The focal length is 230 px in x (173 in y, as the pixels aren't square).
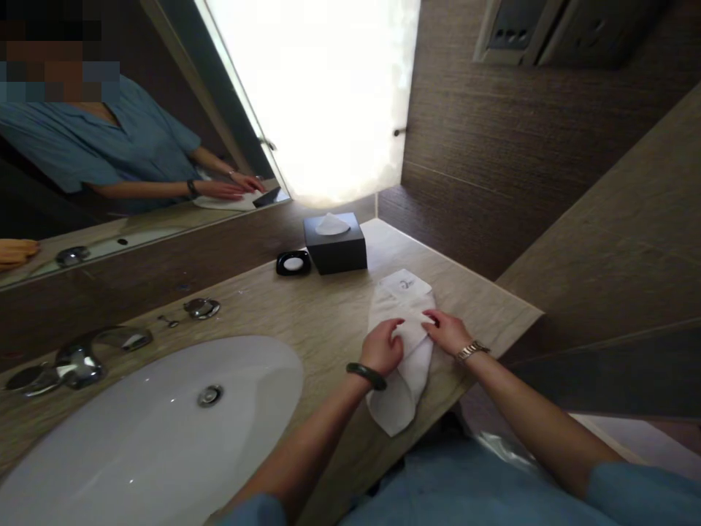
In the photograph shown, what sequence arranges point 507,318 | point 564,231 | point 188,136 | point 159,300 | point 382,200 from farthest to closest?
point 188,136 > point 382,200 > point 159,300 > point 507,318 > point 564,231

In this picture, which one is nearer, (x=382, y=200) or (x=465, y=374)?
(x=465, y=374)

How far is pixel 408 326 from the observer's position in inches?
18.68

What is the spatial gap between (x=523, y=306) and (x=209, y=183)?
1.063 meters

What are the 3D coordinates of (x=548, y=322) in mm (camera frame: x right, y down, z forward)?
(478, 190, 509)

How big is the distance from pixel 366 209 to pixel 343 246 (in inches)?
11.45

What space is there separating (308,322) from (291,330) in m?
0.043

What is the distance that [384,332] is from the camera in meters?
0.388

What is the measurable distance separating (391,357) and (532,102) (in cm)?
51.1

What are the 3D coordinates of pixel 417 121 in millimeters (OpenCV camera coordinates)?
(131, -367, 436)

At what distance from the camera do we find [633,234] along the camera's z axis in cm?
28.4

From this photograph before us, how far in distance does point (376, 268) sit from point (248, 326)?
356 mm

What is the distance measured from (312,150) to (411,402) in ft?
2.044

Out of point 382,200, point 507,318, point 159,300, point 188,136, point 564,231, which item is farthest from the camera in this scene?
point 188,136

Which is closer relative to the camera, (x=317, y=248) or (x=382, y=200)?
(x=317, y=248)

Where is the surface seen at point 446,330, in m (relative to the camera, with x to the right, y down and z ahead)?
(0.175, 0.164, 0.405)

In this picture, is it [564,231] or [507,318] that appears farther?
[507,318]

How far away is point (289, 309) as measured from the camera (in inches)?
22.25

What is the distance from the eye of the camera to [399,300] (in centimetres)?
53.8

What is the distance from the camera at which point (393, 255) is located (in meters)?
0.672

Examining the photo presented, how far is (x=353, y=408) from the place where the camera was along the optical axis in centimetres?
30.1

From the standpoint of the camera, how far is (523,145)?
0.320m

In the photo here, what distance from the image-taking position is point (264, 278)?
64.0 cm
